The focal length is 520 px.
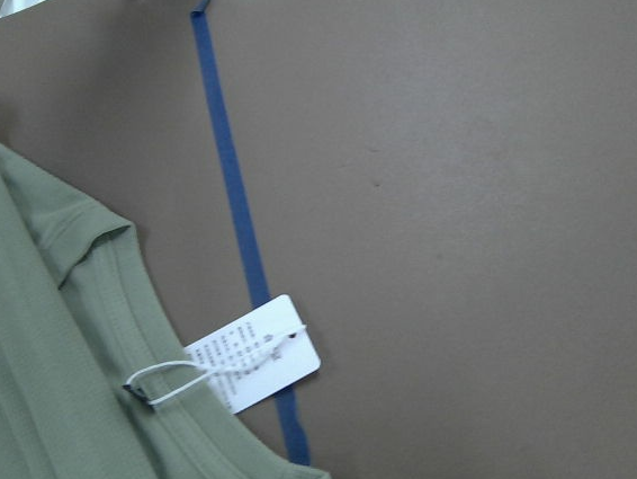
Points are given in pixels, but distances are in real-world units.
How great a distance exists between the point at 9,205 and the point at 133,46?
4.97 inches

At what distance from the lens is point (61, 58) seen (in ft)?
1.125

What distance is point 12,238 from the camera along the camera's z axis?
29.0cm

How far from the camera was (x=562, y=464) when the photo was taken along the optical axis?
209mm

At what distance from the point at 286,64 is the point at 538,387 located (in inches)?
8.71

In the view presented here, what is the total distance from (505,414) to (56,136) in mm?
291

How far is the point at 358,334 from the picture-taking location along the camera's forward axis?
0.242 m

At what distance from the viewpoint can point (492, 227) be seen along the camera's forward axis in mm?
254

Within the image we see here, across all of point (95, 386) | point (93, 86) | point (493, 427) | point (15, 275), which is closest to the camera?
point (493, 427)

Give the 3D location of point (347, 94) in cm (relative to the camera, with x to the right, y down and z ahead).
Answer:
(1.6, -8.3, 29.8)

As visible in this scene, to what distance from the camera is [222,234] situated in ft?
0.894

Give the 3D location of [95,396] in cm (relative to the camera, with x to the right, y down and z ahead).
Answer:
(-10.7, 7.5, 24.6)

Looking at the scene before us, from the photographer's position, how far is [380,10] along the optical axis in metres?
0.319

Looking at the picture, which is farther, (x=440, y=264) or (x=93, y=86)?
(x=93, y=86)

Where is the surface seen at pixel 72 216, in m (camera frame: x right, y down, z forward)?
(-0.137, -0.013, 0.289)

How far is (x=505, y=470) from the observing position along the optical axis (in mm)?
211

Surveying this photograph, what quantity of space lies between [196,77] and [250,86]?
1.43 inches

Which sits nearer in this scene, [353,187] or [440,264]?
[440,264]

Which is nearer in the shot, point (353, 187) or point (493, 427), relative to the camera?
point (493, 427)

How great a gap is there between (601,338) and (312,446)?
0.439 ft

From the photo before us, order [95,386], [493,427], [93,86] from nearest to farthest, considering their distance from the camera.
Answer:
[493,427], [95,386], [93,86]

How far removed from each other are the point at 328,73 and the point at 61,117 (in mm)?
167

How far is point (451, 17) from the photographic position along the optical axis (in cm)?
30.9
